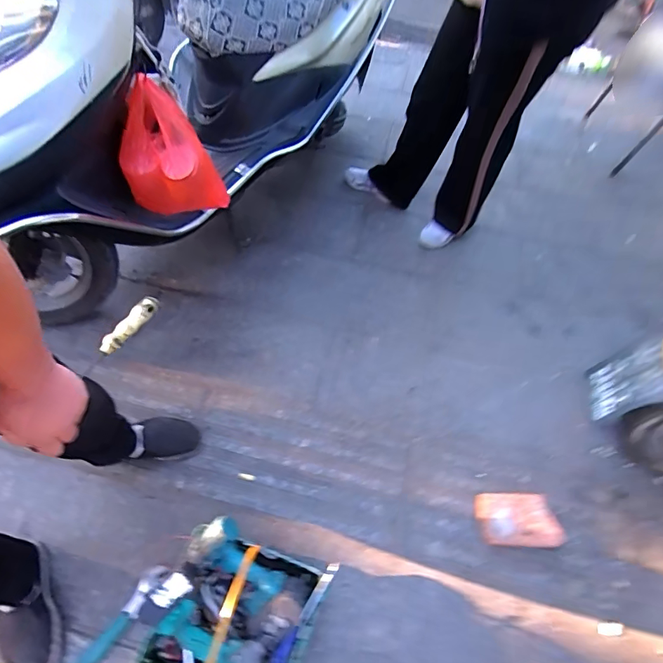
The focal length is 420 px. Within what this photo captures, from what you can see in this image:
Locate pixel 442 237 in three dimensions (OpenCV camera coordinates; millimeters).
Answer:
(419, -355, 1578)

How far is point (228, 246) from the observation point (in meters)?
1.448

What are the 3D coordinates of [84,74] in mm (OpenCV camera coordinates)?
(-475, -493, 806)

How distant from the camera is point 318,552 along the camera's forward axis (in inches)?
40.53

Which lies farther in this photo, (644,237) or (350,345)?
(644,237)

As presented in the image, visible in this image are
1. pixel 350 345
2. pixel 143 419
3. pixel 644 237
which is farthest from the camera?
pixel 644 237

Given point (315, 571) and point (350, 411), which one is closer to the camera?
point (315, 571)

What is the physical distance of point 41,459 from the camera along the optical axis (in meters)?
1.124

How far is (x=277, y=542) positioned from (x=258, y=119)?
1.230 metres

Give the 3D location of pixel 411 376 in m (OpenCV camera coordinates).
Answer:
(0.244, 0.135, 1.271)

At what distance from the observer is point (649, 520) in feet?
3.722

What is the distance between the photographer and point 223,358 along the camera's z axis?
127.4cm

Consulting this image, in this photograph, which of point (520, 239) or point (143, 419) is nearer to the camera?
point (143, 419)

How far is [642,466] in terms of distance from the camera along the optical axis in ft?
3.872

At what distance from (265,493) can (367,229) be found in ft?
3.281

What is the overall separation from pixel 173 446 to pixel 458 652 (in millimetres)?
826

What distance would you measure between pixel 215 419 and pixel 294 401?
225mm

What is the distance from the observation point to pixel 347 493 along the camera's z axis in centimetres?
109.3

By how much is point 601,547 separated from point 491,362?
0.553 metres

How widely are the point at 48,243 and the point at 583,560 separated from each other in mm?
1594

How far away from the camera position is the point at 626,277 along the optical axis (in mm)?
1459

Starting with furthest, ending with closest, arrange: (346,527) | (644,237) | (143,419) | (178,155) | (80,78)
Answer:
(644,237)
(143,419)
(346,527)
(178,155)
(80,78)

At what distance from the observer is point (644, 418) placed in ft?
3.497
